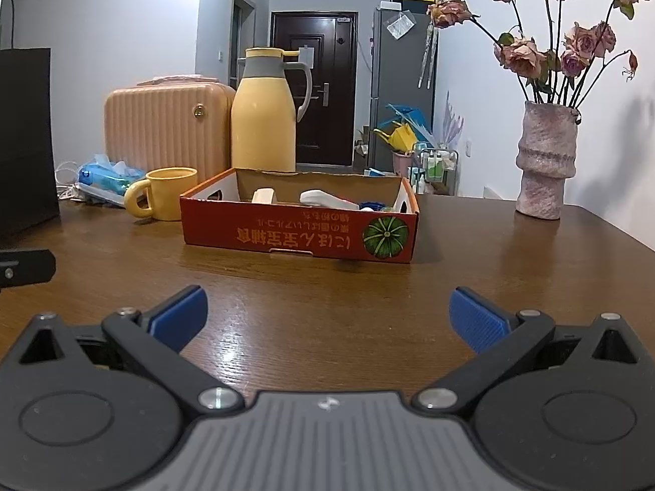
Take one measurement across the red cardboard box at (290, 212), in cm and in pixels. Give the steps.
True span ≈ 32.1 cm
Opposite edges: (181, 205), (417, 221)
Span in pixels = √((417 − 181)² + (221 − 205)²) = 237 px
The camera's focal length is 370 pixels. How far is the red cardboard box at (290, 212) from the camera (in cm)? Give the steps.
Depth = focal length × true span ÷ span in pixels = 370 × 32.1 ÷ 237 = 50.1 cm
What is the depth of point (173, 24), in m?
2.667
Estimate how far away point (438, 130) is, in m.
2.842
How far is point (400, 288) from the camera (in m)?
0.421
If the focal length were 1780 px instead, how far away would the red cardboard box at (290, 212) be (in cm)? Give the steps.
Depth = focal length × true span ÷ span in pixels = 1780 × 32.1 ÷ 237 = 241.1 cm
